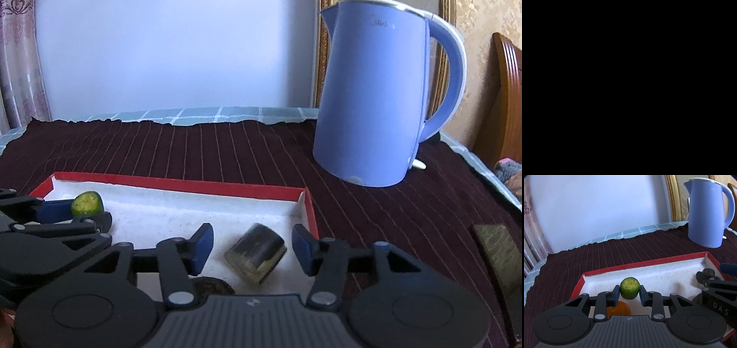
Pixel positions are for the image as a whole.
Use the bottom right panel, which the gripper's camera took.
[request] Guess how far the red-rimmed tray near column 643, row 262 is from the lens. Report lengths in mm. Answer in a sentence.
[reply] From the viewpoint of this photo, the red-rimmed tray near column 643, row 262 is 212 millimetres away.
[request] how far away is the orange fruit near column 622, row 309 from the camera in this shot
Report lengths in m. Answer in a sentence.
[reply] The estimated depth of the orange fruit near column 622, row 309 from the camera is 0.144 metres.
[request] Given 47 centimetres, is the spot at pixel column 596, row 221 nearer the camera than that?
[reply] No.
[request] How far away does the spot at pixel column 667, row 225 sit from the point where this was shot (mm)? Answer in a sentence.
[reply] The distance from the camera to the spot at pixel column 667, row 225 is 459 millimetres.
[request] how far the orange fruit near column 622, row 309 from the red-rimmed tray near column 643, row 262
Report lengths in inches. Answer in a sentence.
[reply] distance from the orange fruit near column 622, row 309 to the red-rimmed tray near column 643, row 262 is roughly 4.3 inches
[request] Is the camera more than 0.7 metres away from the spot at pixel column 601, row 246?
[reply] No.
